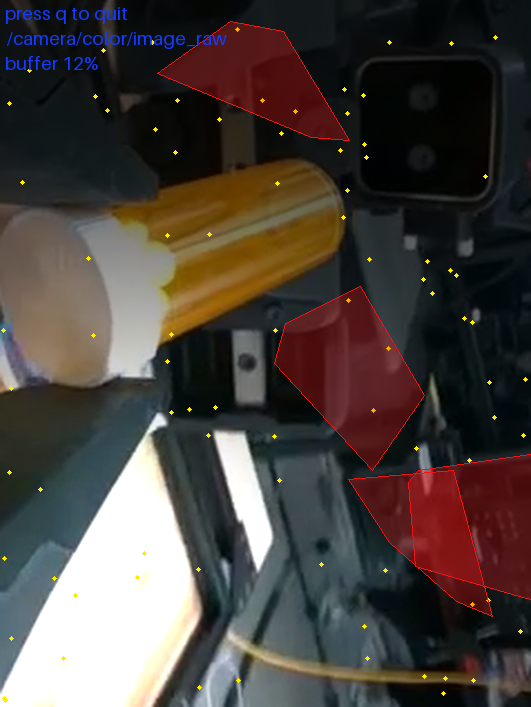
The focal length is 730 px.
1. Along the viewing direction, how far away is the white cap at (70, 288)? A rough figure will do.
10 cm
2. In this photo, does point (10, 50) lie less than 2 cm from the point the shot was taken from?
No
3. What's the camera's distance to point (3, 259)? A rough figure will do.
10 cm
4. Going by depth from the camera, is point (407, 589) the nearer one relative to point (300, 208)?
No
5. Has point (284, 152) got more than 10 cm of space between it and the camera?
Yes
